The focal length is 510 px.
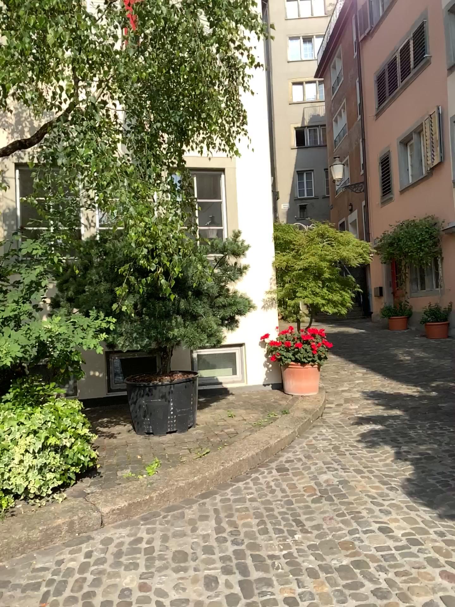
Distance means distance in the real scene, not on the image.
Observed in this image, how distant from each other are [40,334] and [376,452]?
9.52 feet

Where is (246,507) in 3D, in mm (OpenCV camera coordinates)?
(119, 1358, 3344)

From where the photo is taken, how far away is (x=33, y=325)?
3686 millimetres

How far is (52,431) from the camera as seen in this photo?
11.4 ft

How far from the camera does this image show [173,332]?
14.9 feet

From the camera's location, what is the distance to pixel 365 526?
297cm

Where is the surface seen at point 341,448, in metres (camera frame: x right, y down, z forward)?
(1.00, 1.29, 4.47)

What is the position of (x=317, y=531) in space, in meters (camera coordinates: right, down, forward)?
(0.52, 1.34, 2.95)

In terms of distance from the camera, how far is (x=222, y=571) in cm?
258

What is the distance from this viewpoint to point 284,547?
278cm

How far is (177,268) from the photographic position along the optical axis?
12.6 feet

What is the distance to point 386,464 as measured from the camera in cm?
403

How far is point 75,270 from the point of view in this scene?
14.5ft

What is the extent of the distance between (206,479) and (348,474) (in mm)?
1076

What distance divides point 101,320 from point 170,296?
66cm
